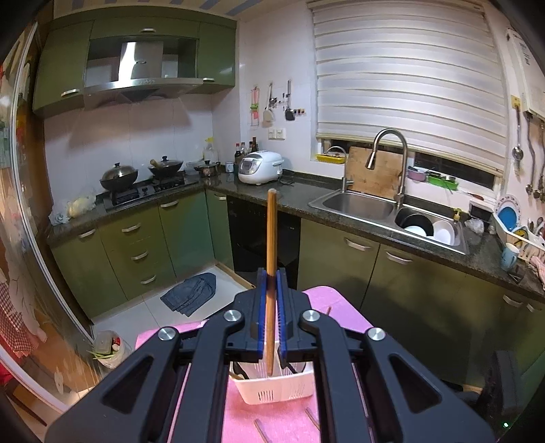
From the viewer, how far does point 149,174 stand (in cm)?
166.6

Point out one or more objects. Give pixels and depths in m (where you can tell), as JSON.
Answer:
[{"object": "chopstick", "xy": [271, 259]}, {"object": "white utensil holder", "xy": [276, 388], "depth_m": 0.245}]

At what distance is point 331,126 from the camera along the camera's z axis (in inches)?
53.89

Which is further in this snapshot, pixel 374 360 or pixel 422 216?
pixel 422 216

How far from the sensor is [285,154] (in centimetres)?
164.3

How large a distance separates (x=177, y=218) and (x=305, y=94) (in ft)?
4.37

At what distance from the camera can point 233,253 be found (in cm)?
157.9

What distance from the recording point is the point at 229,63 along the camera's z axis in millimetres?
1479

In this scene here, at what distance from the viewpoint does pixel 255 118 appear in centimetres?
170.9

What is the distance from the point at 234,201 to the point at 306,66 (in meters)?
1.16

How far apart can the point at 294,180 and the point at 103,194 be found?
1.62 m

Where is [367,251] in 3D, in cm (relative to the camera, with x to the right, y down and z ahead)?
(40.7, 11.6, 81.1)

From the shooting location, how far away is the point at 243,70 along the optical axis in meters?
1.55

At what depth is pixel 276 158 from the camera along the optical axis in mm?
1435

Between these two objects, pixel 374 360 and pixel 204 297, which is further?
pixel 204 297

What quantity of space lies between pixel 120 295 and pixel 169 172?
3.432ft

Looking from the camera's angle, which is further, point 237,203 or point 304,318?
point 237,203

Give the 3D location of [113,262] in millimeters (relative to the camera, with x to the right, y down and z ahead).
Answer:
(-1080, 267, 1132)
